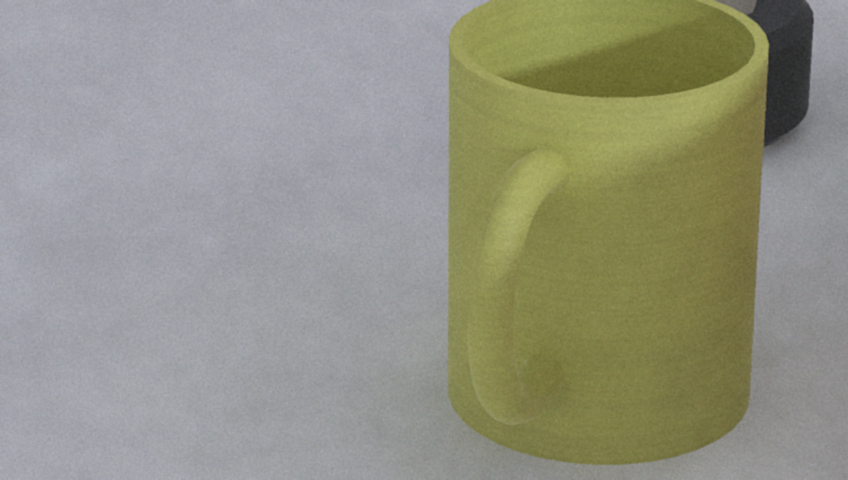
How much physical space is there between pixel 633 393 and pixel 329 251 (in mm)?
134

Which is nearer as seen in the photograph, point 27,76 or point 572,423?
point 572,423

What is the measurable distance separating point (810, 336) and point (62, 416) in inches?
7.32

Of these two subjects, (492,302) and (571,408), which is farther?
(571,408)

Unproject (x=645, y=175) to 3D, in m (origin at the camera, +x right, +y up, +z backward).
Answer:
(0.048, 0.014, -0.652)

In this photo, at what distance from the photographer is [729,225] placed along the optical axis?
67.0 cm

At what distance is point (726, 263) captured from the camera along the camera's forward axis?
67.4 cm

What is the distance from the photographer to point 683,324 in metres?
0.672

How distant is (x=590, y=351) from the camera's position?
67.1 centimetres

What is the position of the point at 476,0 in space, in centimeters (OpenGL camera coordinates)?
(1.7, 7.6, -94.8)

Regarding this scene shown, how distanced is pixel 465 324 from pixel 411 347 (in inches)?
1.88

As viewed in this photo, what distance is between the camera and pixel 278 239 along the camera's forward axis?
79.1cm

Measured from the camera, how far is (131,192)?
81.7 centimetres

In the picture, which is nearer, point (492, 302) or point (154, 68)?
point (492, 302)

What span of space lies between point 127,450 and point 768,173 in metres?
0.225

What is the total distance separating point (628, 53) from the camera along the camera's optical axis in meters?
0.713

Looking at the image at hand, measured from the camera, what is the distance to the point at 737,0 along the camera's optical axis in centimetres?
83.5
